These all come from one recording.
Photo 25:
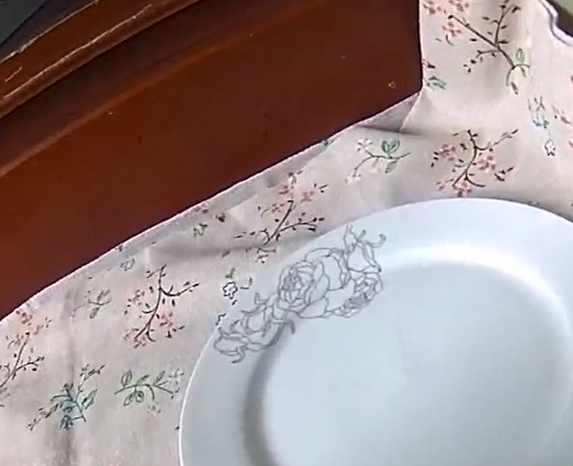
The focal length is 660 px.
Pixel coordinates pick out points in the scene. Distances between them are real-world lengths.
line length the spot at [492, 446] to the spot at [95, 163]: 29.7 centimeters.
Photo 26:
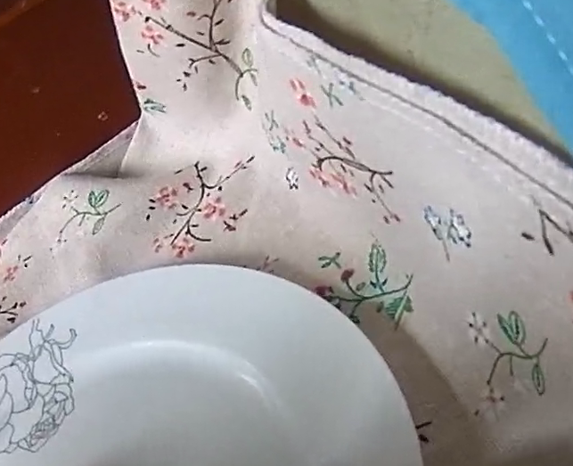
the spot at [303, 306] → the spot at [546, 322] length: 8.9 centimeters.
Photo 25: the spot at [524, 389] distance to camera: 24.1 centimeters.
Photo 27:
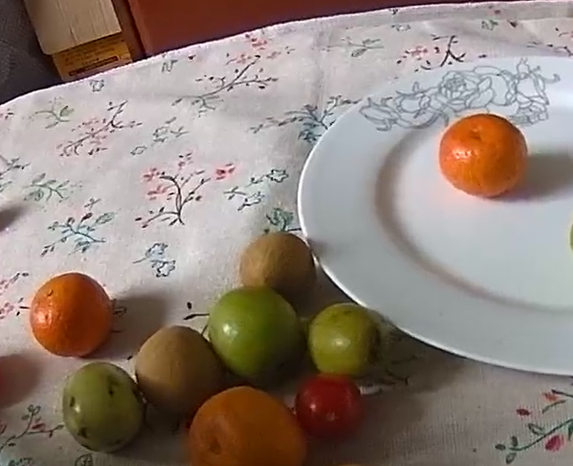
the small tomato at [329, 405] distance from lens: 17.8 centimeters.
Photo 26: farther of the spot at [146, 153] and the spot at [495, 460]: The spot at [146, 153].
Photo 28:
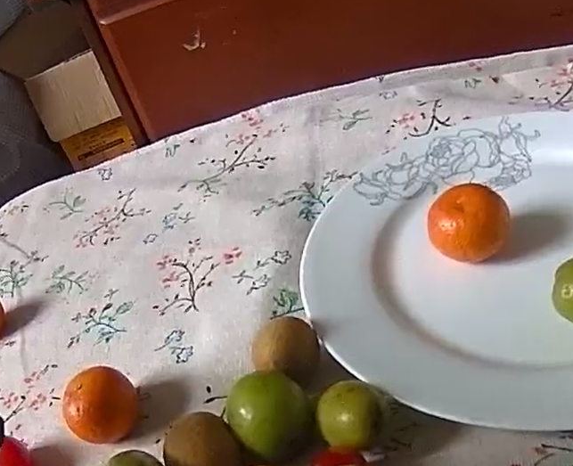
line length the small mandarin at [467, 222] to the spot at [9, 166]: 50.6 centimeters.
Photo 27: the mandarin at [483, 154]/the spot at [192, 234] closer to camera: The mandarin at [483, 154].
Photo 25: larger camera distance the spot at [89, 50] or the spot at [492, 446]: The spot at [89, 50].
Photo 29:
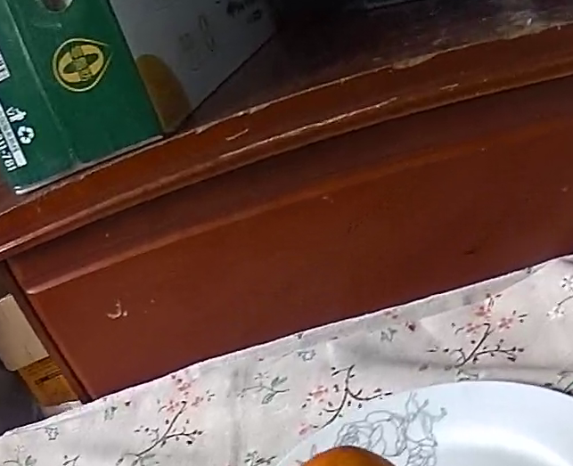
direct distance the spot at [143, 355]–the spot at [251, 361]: 7.9 centimeters.
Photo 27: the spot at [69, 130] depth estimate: 40.9 centimeters.
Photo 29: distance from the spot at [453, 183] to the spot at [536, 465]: 17.1 centimeters.
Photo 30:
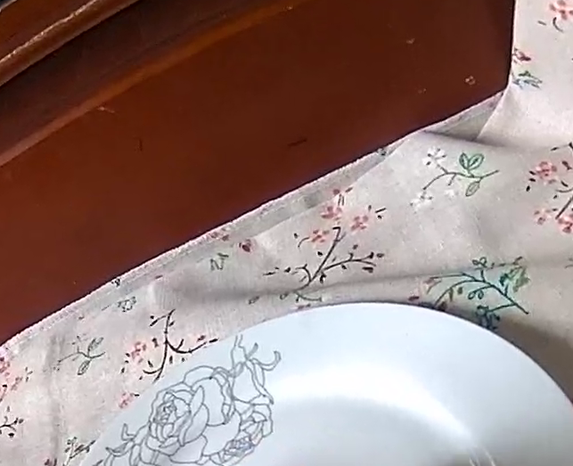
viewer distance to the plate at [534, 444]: 18.0 centimeters.
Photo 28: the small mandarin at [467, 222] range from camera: 25.8 centimeters.
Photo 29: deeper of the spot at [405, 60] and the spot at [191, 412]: The spot at [191, 412].
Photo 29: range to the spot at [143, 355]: 44.9 centimeters.
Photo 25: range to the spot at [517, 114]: 35.7 centimeters.
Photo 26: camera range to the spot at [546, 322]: 13.8 centimeters.
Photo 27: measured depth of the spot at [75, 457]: 20.5 centimeters.
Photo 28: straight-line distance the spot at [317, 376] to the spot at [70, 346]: 14.9 centimeters.
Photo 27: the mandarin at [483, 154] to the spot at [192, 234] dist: 12.6 centimeters.
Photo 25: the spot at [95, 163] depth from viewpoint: 41.1 centimeters.
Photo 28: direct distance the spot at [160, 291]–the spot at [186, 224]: 5.7 centimeters.
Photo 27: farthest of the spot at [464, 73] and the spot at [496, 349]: The spot at [464, 73].
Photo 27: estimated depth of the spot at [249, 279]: 22.7 centimeters.
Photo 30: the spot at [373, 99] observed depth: 31.5 centimeters.
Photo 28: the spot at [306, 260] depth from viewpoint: 28.8 centimeters.
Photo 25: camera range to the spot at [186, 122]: 40.7 centimeters.
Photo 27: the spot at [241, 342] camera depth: 20.1 centimeters.
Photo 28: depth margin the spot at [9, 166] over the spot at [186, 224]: 23.7 centimeters.
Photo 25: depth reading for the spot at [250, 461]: 26.8 centimeters.
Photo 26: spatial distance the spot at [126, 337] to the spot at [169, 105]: 11.5 centimeters.
